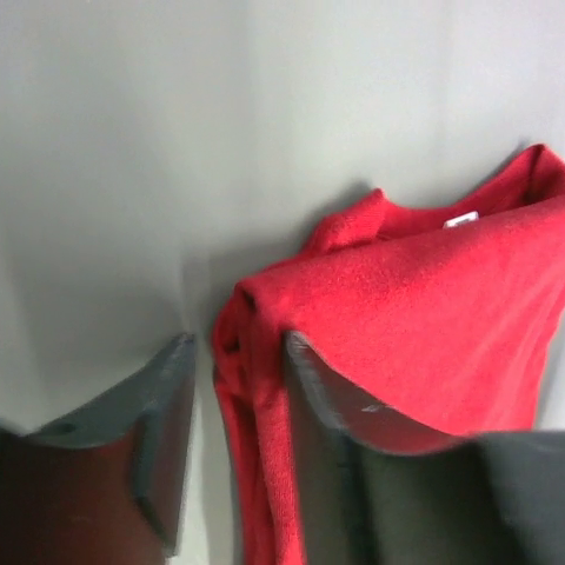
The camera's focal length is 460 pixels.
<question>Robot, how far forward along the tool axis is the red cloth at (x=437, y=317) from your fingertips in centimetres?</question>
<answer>2.4</answer>
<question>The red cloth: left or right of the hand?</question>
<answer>right</answer>
